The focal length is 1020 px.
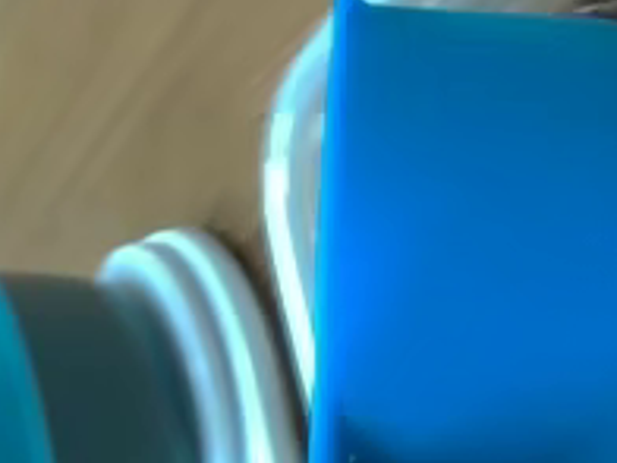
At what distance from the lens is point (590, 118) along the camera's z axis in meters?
0.113

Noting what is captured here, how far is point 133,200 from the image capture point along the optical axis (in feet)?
1.822

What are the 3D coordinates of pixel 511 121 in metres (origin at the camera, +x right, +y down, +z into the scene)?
(0.022, -0.012, 0.111)

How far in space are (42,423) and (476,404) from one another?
0.289 m

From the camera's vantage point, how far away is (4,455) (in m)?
0.502

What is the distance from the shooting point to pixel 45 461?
362mm

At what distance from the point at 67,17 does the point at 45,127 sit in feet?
0.311

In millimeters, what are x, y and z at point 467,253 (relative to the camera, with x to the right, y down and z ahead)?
(16, 2, 104)

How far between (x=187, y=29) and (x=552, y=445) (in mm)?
398

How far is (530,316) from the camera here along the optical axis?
10.3 centimetres

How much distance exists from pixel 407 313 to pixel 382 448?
13 mm

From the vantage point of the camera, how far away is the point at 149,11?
0.511m

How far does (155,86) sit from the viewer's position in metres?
0.512

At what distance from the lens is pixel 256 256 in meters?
0.434

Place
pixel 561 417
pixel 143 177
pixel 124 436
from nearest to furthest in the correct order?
1. pixel 561 417
2. pixel 124 436
3. pixel 143 177

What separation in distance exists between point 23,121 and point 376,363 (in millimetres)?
688

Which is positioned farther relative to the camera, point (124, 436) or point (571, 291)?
point (124, 436)

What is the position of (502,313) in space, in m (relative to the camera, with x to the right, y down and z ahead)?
(0.020, 0.008, 0.103)

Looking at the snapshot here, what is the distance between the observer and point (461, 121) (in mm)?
110

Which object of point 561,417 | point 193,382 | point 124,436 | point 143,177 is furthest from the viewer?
point 143,177

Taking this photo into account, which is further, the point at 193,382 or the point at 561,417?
the point at 193,382

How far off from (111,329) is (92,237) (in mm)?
230
